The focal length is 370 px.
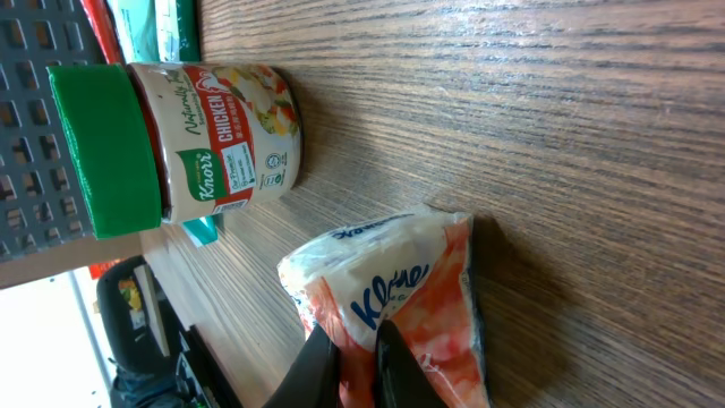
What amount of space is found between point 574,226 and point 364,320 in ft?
0.173

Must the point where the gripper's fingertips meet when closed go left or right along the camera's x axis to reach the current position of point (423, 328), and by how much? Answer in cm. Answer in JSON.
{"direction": "right", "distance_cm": 1.8}

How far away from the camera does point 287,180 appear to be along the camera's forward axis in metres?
0.167

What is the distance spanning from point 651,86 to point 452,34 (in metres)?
0.048

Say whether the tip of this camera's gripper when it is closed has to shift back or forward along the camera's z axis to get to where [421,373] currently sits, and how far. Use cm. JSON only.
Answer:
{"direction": "back", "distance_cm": 3.0}

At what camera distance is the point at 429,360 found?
10.5 centimetres

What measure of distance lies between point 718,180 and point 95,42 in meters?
0.498

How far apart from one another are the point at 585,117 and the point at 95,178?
139 mm

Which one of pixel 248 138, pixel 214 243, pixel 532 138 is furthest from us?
pixel 214 243

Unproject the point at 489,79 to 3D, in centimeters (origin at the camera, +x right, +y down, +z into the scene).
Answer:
(3.3, -3.1, 9.2)

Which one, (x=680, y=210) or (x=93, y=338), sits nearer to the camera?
(x=680, y=210)

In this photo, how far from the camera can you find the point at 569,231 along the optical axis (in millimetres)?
85

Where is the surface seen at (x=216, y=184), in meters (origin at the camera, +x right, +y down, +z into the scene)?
(-0.055, -0.007, 0.143)

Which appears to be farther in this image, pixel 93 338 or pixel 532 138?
pixel 93 338

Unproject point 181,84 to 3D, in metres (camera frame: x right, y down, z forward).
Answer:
(-0.065, -0.044, 0.135)

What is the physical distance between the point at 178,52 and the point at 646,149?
0.827 feet

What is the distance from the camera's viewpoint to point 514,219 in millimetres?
95

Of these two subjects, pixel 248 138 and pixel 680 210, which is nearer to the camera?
pixel 680 210

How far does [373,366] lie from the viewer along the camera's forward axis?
82 millimetres

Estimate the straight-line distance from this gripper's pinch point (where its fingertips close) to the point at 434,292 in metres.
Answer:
0.024

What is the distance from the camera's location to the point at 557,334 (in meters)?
0.093

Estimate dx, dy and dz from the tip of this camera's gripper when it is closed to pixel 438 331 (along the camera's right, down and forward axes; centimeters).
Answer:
(2.3, 0.2, 1.0)

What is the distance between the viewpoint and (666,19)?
0.064m

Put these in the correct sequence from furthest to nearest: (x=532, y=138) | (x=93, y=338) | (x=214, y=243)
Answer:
(x=93, y=338) > (x=214, y=243) > (x=532, y=138)

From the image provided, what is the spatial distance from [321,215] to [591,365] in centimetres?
11.6

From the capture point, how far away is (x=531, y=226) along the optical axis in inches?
3.62

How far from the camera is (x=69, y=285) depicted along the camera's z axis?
2.266 metres
